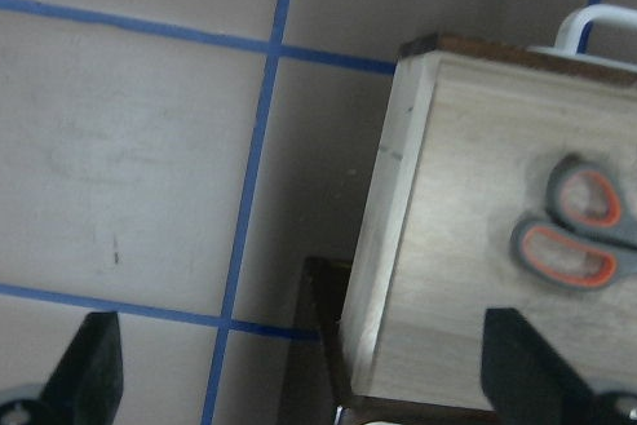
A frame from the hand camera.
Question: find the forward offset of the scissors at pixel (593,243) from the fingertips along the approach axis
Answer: ~8.5 in.

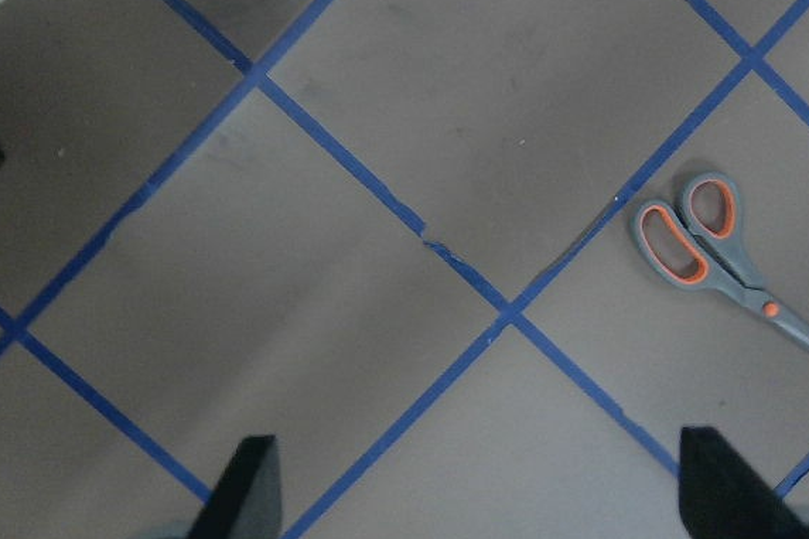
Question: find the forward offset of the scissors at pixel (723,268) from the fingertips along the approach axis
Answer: ~11.7 in.

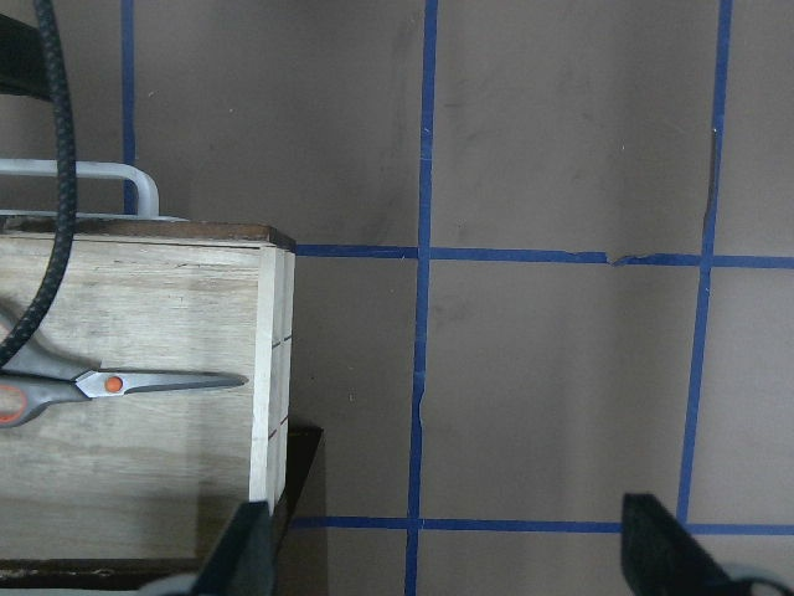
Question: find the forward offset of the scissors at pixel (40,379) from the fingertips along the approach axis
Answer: ~7.6 in.

